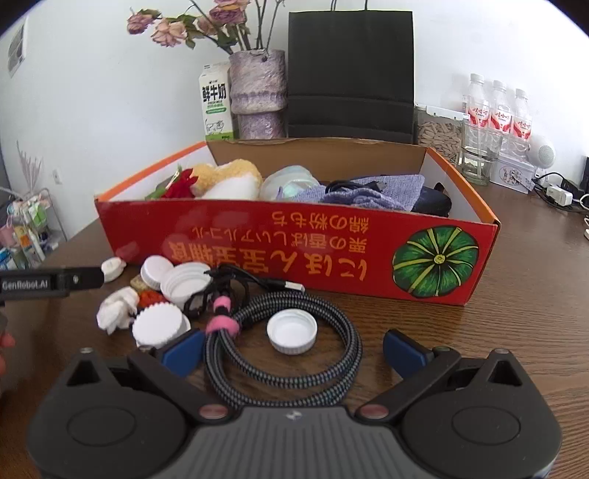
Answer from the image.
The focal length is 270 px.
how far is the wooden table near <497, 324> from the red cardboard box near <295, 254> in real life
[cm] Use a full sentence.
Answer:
The direct distance between the red cardboard box near <295, 254> and the wooden table near <497, 324> works out to 16.2 cm.
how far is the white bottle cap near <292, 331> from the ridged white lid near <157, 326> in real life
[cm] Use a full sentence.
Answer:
The direct distance between the ridged white lid near <157, 326> and the white bottle cap near <292, 331> works out to 8.6 cm.
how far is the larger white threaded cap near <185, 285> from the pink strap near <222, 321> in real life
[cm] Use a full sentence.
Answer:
The direct distance between the pink strap near <222, 321> and the larger white threaded cap near <185, 285> works out to 6.1 cm.
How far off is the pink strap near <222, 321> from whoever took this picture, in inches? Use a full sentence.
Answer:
Measured from the camera, the pink strap near <222, 321> is 5.7 in away.
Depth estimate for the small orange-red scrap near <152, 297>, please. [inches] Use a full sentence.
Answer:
The small orange-red scrap near <152, 297> sits 7.1 in from the camera.
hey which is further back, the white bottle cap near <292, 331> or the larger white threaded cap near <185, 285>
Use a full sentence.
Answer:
Of the white bottle cap near <292, 331> and the larger white threaded cap near <185, 285>, the one with the larger depth is the larger white threaded cap.
